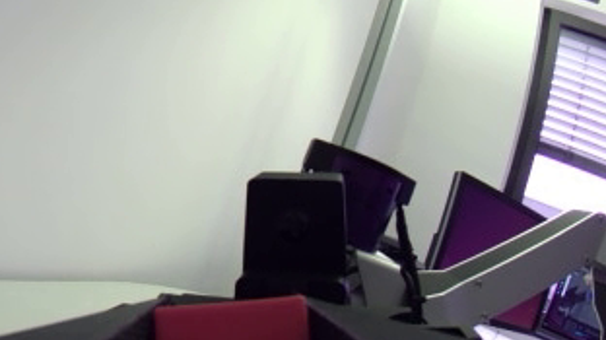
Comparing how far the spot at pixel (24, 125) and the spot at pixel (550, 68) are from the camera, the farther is the spot at pixel (550, 68).
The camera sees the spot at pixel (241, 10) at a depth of 98 centimeters.
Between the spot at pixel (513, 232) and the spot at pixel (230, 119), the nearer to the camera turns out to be the spot at pixel (230, 119).
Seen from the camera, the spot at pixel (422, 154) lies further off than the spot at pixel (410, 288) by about 201 centimeters.
